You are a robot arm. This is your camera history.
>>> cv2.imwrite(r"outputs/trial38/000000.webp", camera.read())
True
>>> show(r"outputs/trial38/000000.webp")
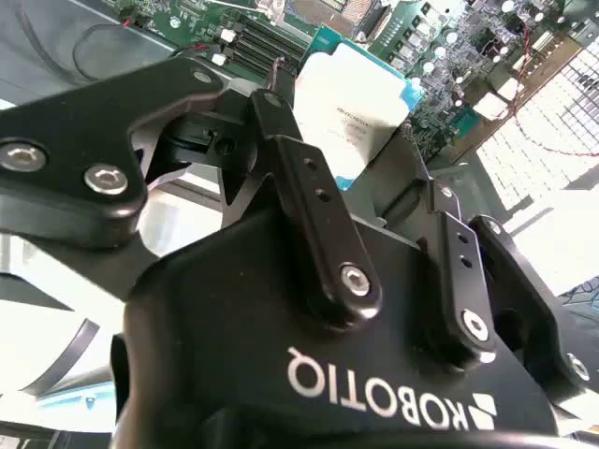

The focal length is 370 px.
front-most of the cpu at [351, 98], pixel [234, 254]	Pixel [234, 254]
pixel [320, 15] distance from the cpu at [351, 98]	17 cm
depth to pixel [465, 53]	30 cm
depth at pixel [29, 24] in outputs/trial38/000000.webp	21 cm
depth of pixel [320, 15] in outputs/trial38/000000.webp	28 cm
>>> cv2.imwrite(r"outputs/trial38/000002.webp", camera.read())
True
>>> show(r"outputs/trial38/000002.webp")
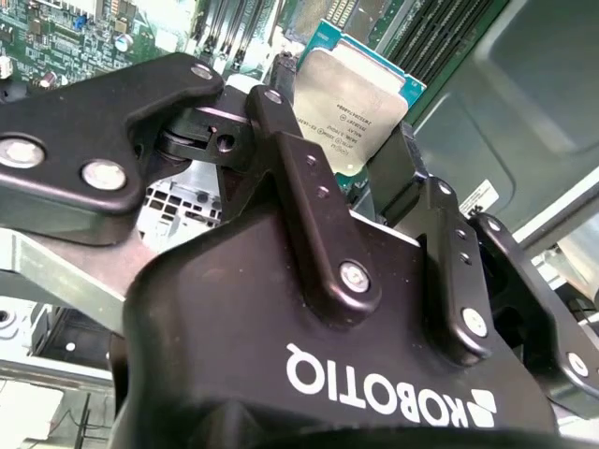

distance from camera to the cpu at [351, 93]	13 cm
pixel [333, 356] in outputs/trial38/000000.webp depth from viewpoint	5 cm
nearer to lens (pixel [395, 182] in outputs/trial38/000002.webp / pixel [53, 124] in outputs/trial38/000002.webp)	Pixel [53, 124] in outputs/trial38/000002.webp
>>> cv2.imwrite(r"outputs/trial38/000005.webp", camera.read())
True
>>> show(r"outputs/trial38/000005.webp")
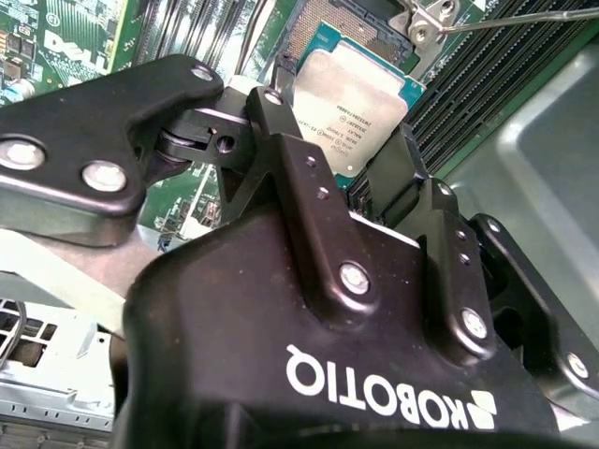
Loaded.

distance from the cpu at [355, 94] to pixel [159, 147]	7 cm
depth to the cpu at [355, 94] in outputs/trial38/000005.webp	13 cm
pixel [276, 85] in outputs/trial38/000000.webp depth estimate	12 cm
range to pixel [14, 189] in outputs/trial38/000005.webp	5 cm
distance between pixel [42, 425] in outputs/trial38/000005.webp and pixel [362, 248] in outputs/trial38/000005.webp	30 cm
